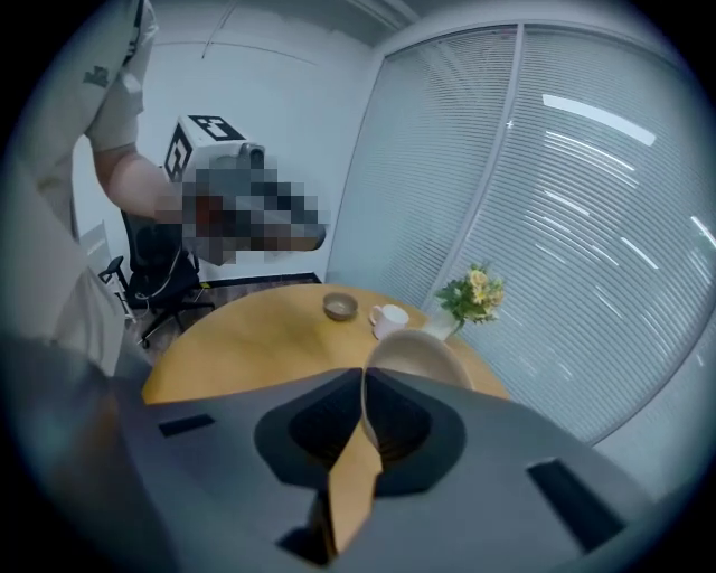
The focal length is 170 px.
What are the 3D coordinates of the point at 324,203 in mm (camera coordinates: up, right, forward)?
(735, -333, 1402)

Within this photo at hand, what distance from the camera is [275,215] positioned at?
0.135 m

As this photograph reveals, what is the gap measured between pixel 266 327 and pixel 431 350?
425mm

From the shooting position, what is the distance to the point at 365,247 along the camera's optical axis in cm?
122.2

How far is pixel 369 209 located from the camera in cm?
112.6

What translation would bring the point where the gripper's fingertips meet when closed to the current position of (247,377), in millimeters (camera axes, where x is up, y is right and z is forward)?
(-142, -234, 182)

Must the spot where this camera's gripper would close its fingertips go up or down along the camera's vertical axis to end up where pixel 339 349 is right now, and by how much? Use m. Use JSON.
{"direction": "down", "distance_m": 0.121}

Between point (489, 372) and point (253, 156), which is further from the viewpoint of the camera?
point (489, 372)

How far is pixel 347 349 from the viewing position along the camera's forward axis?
17.40 inches

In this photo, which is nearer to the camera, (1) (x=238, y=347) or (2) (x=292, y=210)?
(2) (x=292, y=210)

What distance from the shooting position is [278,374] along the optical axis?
32.2 centimetres

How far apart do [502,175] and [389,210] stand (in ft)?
2.101

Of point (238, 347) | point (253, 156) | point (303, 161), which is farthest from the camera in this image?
point (303, 161)

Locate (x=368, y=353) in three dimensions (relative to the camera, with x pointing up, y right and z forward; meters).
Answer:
(-0.191, 0.018, 0.452)

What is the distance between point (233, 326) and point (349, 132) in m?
1.591

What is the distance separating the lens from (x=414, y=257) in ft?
2.956

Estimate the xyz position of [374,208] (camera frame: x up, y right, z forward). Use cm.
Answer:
(52.4, 8.2, 109.3)

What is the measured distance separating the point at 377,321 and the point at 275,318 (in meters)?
0.301

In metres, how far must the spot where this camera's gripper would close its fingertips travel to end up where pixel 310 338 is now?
0.366

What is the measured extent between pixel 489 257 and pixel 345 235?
1105 mm

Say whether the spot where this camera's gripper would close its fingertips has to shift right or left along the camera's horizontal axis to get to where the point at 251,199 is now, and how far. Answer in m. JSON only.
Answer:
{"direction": "left", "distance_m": 0.100}

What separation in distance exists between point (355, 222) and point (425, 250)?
2.181 ft

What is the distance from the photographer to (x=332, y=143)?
1135 millimetres

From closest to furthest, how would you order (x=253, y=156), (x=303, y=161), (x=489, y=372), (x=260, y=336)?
(x=253, y=156) < (x=260, y=336) < (x=489, y=372) < (x=303, y=161)

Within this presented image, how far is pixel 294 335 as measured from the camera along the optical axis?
1.399 feet

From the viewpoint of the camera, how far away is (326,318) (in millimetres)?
519

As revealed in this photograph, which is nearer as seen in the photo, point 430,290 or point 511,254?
point 511,254
